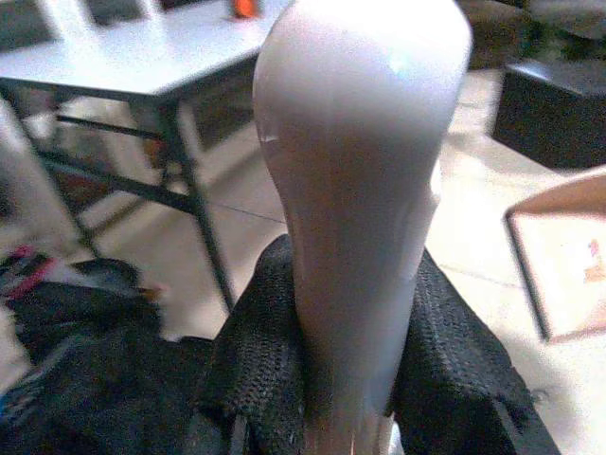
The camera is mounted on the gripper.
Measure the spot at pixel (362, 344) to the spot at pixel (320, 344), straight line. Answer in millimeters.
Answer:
~7mm
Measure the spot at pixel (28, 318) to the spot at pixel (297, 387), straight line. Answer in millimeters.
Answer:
~1000mm
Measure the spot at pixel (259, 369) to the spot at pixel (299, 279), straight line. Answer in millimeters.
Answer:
~15mm
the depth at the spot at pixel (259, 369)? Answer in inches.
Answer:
~2.3in
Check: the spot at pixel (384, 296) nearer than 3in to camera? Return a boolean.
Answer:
true
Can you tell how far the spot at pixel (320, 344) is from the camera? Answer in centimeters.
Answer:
~6.2cm
